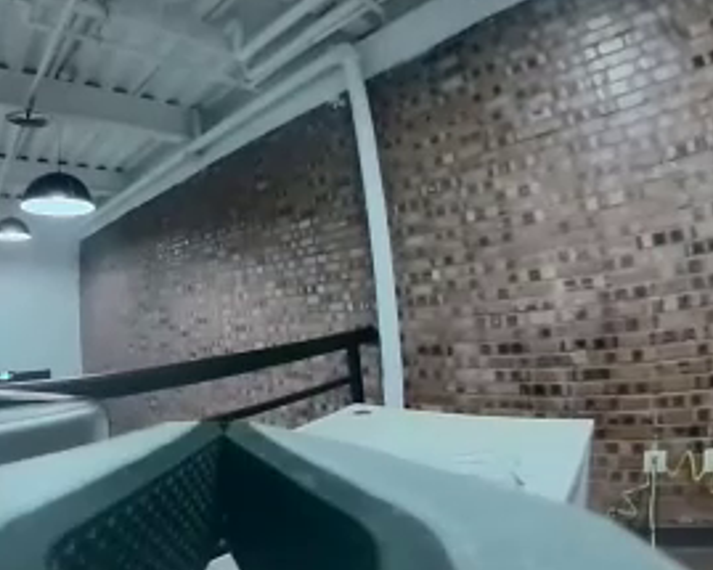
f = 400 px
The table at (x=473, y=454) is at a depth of 100 centimeters.
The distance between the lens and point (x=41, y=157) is 335 centimeters.
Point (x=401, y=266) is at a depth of 213 centimeters.
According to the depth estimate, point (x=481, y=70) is 179 centimeters from the camera.
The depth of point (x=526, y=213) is 176 centimeters.
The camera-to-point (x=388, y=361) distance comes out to 203 centimeters.
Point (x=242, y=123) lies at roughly 276 centimeters from the camera.
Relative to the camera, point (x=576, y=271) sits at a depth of 166 centimeters.
